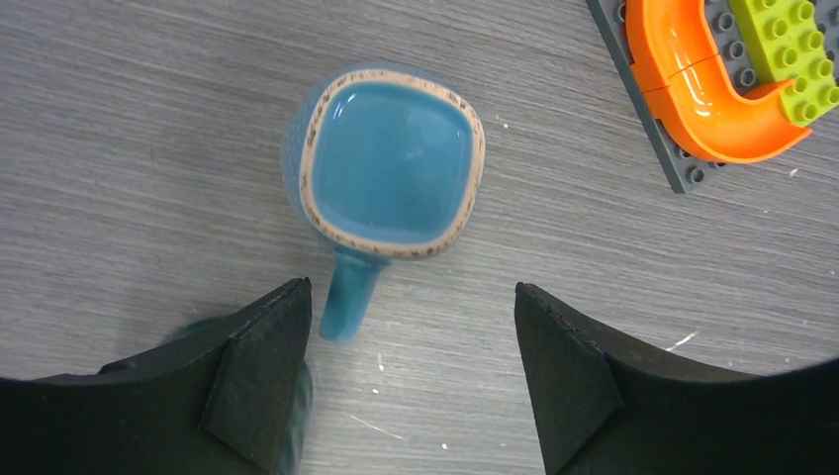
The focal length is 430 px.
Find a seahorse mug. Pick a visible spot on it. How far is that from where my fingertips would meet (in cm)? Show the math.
Where the fingertips would meet: at (412, 291), depth ≈ 14.9 cm
Seahorse mug: at (383, 150), depth ≈ 11.6 cm
Forward = object depth - fingertip depth = 11.6 - 14.9 = -3.3 cm
Right of the fingertips ≈ -0.7 cm
Down from the fingertips ≈ -4.2 cm
Distance = √(forward² + right² + down²) = √((-3.3)² + (-0.7)² + (-4.2)²) = 5.4 cm
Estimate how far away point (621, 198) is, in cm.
24.1
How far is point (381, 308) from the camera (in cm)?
23.1
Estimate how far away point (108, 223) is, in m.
0.203
